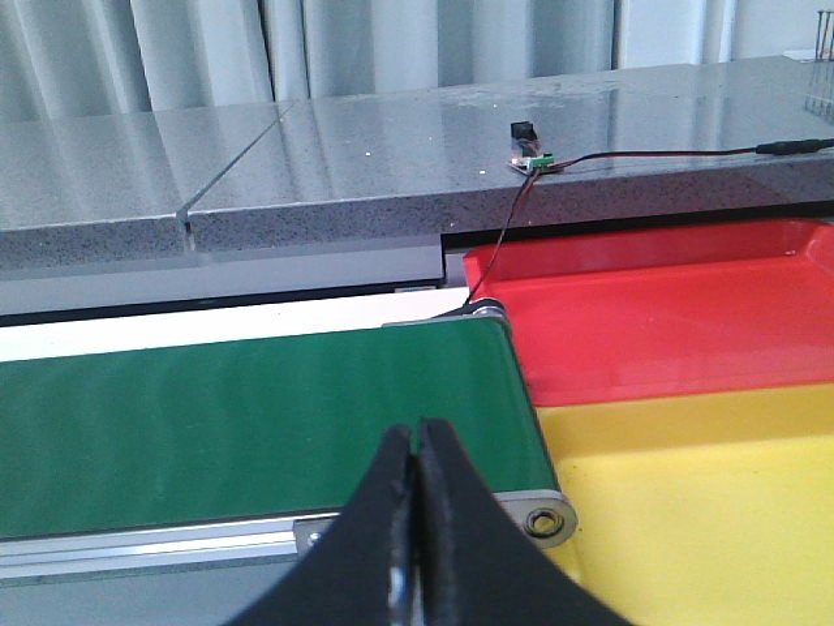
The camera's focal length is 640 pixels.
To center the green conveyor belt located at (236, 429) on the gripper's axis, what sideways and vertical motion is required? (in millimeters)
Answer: 92 mm left, 102 mm down
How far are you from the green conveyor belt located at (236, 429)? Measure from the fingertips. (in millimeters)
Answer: 224 mm
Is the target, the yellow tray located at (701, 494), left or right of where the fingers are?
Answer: right
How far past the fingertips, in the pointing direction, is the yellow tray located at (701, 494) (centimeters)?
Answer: 18.5 cm
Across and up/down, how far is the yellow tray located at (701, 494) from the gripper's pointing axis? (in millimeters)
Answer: 147 mm right, 145 mm down
